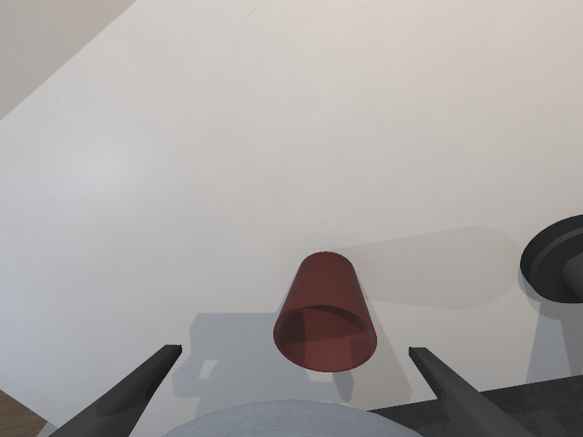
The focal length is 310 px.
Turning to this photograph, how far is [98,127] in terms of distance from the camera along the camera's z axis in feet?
0.93

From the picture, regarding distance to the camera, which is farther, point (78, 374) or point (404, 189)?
point (78, 374)

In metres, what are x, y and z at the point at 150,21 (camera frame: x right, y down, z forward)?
(-0.108, -0.151, 0.234)

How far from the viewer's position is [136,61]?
0.25 metres

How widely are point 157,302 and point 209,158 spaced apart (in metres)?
0.22

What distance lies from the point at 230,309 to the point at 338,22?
32.3 centimetres

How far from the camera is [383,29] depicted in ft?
0.72

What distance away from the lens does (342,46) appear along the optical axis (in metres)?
0.23

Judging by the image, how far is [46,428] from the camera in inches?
50.97

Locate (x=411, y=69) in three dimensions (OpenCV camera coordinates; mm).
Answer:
(90, -112, 229)

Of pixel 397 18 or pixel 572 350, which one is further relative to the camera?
pixel 572 350

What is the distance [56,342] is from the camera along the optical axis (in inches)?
18.37

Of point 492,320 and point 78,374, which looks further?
point 78,374

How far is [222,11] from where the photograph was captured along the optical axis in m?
0.23

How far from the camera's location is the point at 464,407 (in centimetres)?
9.9

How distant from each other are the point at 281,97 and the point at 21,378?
0.66m

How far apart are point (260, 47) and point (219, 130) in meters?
0.08
